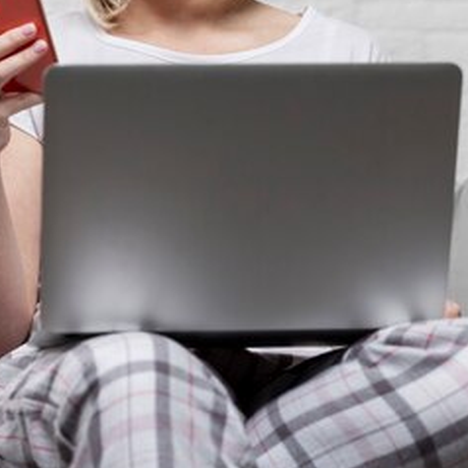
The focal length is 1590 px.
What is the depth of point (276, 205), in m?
1.373
